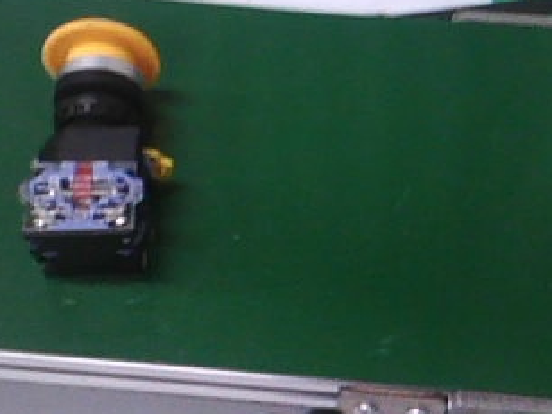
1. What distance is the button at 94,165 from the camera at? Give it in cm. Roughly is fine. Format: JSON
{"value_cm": 27}
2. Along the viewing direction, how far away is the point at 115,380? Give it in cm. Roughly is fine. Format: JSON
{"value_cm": 27}
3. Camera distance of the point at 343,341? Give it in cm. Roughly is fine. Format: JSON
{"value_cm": 27}
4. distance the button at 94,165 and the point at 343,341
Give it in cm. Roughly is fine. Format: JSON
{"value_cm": 9}
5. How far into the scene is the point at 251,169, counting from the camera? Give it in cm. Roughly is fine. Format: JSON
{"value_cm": 30}
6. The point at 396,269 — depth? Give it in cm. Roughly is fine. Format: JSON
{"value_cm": 28}
